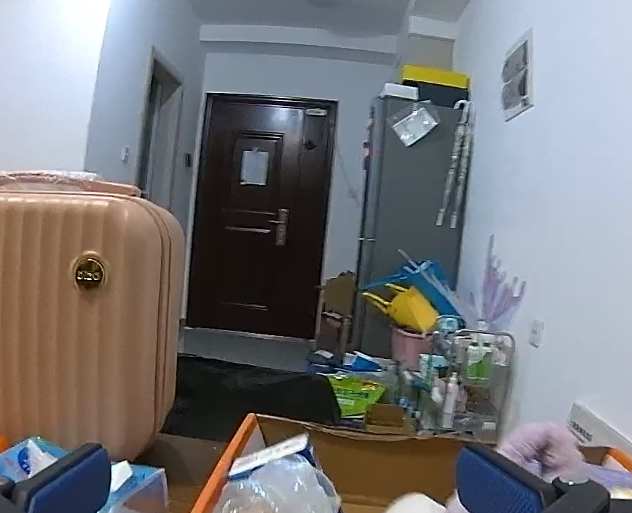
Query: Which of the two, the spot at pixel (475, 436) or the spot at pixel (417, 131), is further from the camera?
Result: the spot at pixel (417, 131)
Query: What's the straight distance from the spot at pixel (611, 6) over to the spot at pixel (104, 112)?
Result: about 2.41m
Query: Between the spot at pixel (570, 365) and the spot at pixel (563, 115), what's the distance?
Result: about 0.83m
